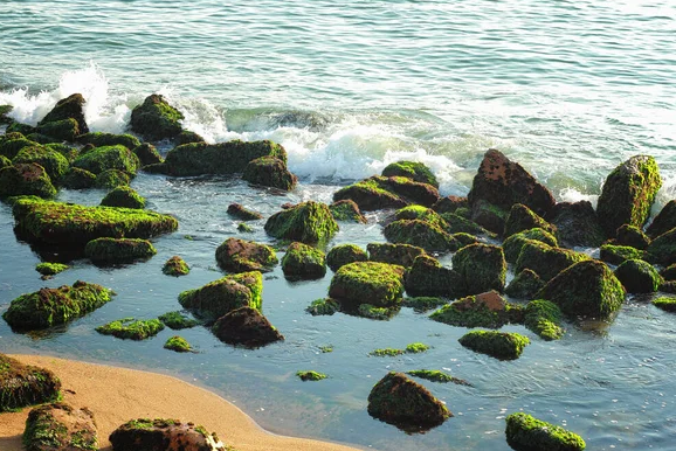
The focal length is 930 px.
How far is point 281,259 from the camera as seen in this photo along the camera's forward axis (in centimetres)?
1541

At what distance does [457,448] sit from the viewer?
32.9ft

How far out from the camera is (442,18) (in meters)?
36.6

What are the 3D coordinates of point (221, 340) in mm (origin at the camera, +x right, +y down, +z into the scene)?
(-1529, 1513, 12256)

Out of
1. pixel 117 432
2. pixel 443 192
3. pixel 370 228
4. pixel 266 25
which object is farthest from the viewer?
pixel 266 25

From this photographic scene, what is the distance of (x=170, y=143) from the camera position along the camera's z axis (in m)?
23.3

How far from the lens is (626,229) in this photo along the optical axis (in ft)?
56.9

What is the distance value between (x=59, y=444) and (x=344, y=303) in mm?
5660

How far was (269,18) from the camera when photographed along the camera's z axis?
3598 centimetres

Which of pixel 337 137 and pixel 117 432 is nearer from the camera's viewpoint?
pixel 117 432

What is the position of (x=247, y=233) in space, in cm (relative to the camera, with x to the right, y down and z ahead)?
(-163, 14, 1682)

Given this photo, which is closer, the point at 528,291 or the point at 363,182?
the point at 528,291

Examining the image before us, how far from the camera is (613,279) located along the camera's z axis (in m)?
14.2

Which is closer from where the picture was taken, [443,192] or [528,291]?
[528,291]

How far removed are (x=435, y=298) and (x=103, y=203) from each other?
697cm

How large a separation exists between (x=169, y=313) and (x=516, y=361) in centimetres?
475

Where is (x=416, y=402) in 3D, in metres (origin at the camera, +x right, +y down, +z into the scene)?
(0.89, 1.99, 10.49)

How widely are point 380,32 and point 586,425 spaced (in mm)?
25607

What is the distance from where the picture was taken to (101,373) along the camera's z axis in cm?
1126

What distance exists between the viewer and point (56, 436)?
8954 mm

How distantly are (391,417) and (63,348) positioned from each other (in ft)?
14.4

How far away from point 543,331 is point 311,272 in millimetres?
3857

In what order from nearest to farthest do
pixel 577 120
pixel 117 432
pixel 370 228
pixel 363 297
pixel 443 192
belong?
1. pixel 117 432
2. pixel 363 297
3. pixel 370 228
4. pixel 443 192
5. pixel 577 120
